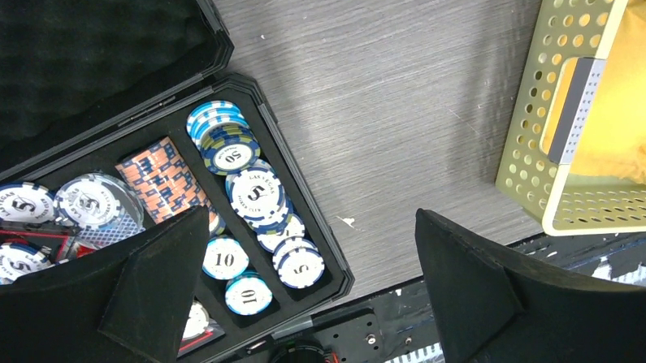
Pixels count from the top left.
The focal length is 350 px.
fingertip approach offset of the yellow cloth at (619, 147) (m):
0.148
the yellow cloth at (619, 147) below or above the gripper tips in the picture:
above
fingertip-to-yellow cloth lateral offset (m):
right: 0.293
